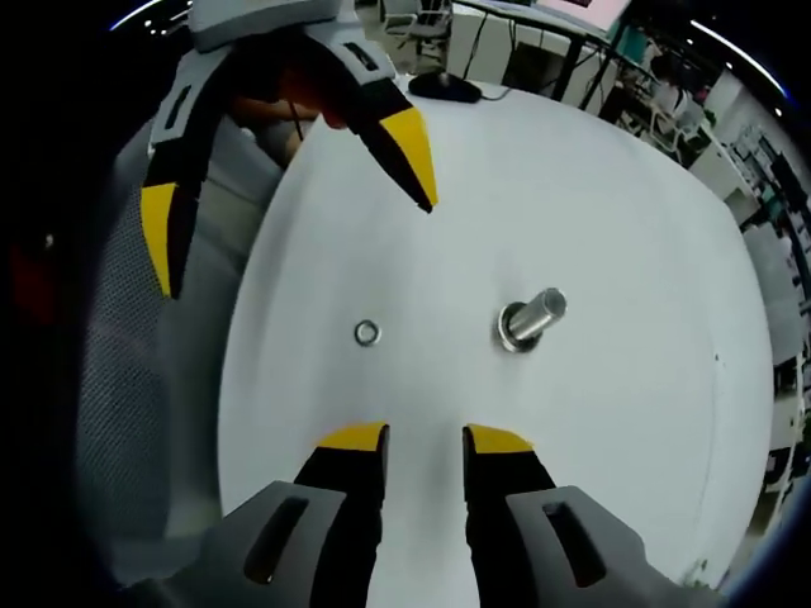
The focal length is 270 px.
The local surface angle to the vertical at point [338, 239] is 90 deg.
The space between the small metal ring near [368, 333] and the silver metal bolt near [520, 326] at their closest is 8.1 centimeters.
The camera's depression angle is 70 deg.
